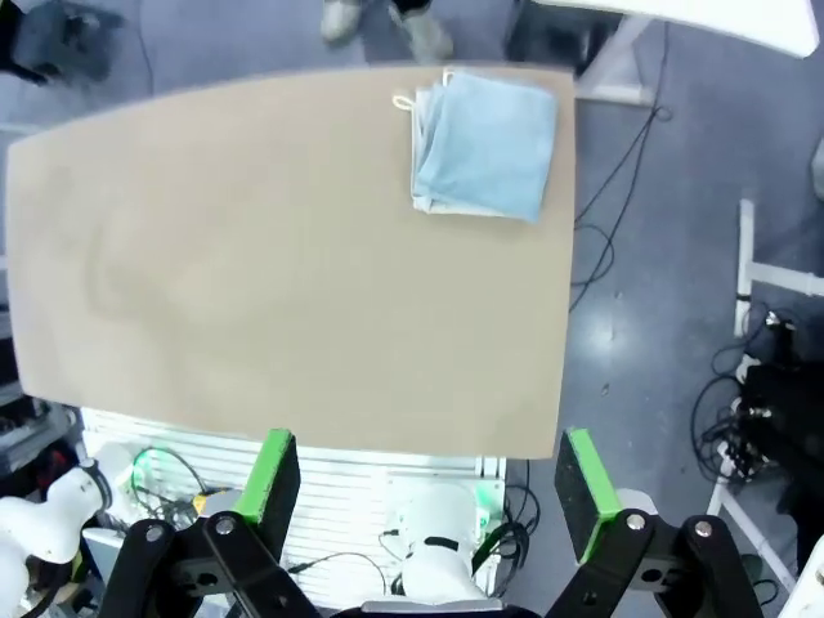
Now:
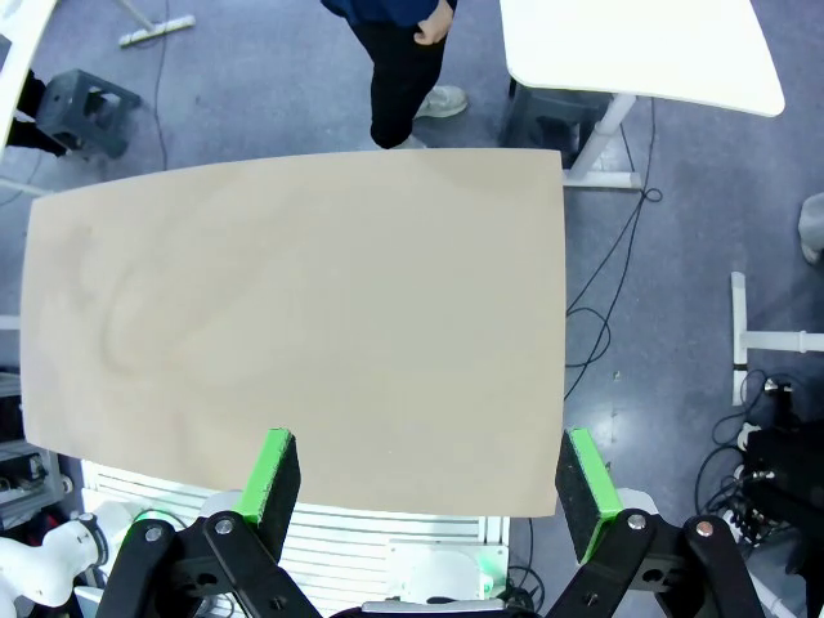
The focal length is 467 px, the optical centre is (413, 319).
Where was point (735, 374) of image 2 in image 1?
[738, 304]
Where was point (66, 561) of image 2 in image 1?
[71, 515]
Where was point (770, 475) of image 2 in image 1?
[767, 414]
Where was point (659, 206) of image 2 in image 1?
[669, 126]
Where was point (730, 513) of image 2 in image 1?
[725, 445]
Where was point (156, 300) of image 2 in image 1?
[140, 240]
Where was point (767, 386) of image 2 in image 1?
[769, 320]
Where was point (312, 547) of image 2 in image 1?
[309, 480]
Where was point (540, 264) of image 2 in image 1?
[547, 199]
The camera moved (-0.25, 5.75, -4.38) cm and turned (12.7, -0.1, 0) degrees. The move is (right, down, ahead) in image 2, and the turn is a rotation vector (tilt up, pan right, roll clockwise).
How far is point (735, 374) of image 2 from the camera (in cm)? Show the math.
Match in image 1: (738, 304)
Lens distortion: too large to triangulate
Depth by eye ~ 146.3 cm
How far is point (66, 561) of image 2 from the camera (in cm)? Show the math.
Match in image 1: (71, 515)
Lens distortion: too large to triangulate
Depth by eye ~ 68.1 cm
